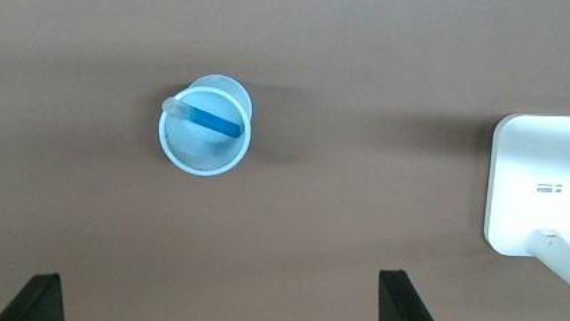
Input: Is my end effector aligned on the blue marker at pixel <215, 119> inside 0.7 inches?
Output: No.
